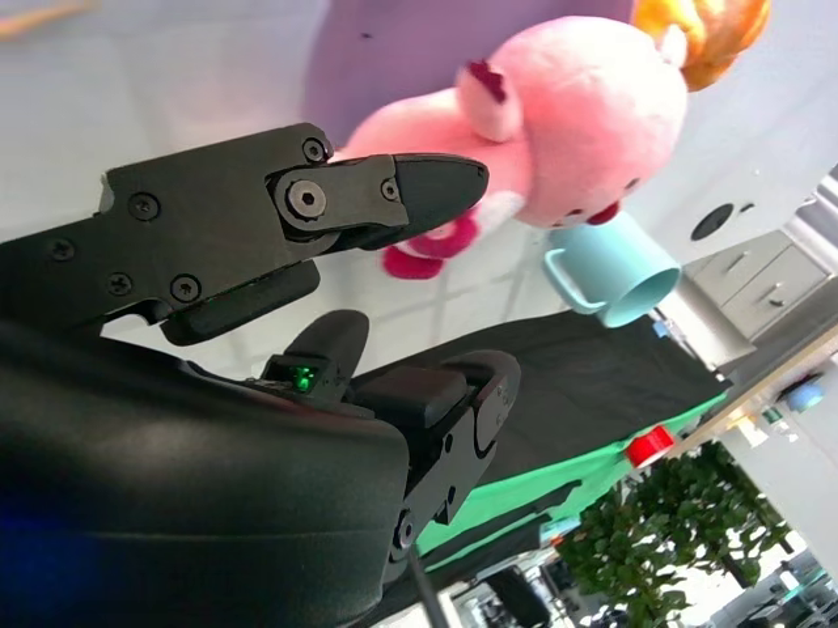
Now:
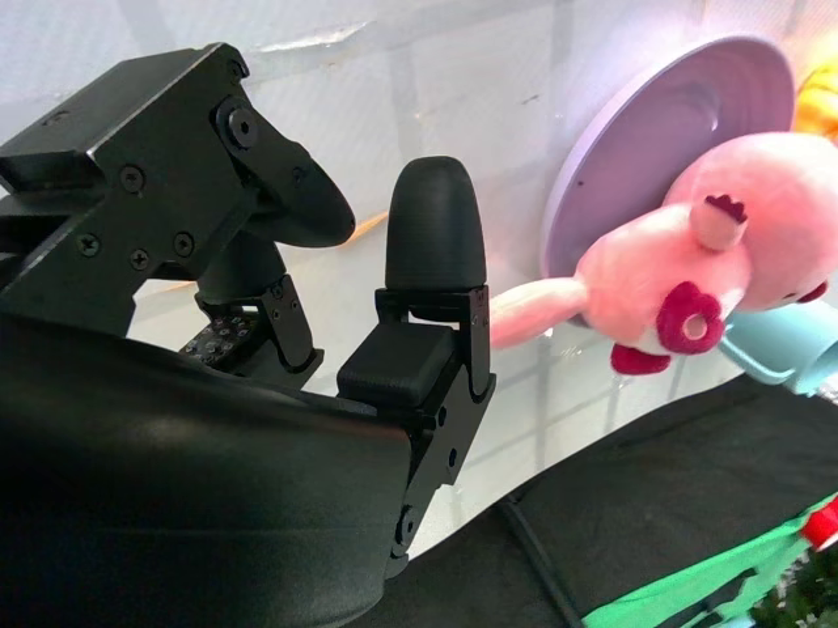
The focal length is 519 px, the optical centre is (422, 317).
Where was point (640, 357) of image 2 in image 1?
[407, 259]
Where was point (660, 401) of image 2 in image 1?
[493, 320]
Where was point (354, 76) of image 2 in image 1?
out of view
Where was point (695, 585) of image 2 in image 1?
[522, 491]
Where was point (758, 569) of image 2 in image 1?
[584, 481]
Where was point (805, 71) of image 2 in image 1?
out of view
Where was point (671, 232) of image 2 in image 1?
[448, 111]
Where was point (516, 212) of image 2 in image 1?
[284, 59]
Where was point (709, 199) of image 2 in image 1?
[473, 68]
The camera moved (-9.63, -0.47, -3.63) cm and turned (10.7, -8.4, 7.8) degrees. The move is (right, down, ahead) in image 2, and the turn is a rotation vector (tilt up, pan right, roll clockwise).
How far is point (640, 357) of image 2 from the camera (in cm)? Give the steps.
Same point in image 1: (407, 259)
Lens distortion: small
Corrected for the turn = (407, 259) rotated by (-10.7, 8.4, -7.8) degrees = (482, 353)
Disparity in x = 482 - 640 = -158 px
Pixels from centre = 482 - 422 = 60 px
Depth = (focal length · move right - pixels from centre · move ahead) / disparity = (519 · (-9.63) - 60 · (-3.63)) / (-158) = (-4997.97 - (-217.8)) / (-158) = -4780.17 / (-158) = 30.3 cm
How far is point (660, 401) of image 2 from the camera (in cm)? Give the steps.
Same point in image 1: (493, 320)
Lens distortion: small
Corrected for the turn = (493, 320) rotated by (-10.7, 8.4, -7.8) degrees = (581, 404)
Disparity in x = 581 - 660 = -79 px
Pixels from centre = 581 - 422 = 159 px
Depth = (focal length · move right - pixels from centre · move ahead) / disparity = (519 · (-9.63) - 159 · (-3.63)) / (-79) = (-4997.97 - (-577.17)) / (-79) = -4420.8 / (-79) = 56.0 cm
